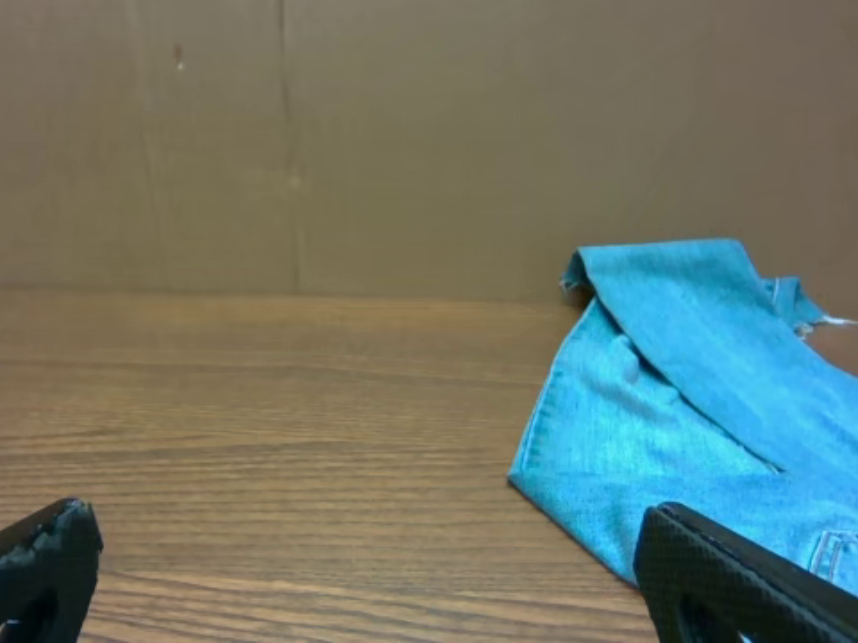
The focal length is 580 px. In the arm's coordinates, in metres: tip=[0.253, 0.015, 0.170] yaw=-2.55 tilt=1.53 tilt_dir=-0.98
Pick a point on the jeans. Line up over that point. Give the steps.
Jeans: pixel (699, 413)
Spot straight below the gripper: below the picture
Error right in the picture ≈ 0.249 m
Error up in the picture ≈ 0.290 m
Picture right, in the arm's axes = (cos(yaw), sin(yaw)) = (cos(-2.55), sin(-2.55)) = (-0.830, -0.558)
Picture up, in the arm's axes = (-sin(yaw), cos(yaw)) = (0.558, -0.830)
Move = error right × picture right + error up × picture up = 0.249 × (-0.830, -0.558) + 0.290 × (0.558, -0.830) = (-0.045, -0.380) m
New position = tip + move = (0.253, 0.015) + (-0.045, -0.380) = (0.208, -0.365) m
Distance to move = √((-0.045)² + (-0.380)²) = 0.383 m
Lined up already (within 0.02 m)? 0.383 ≥ 0.02, so no
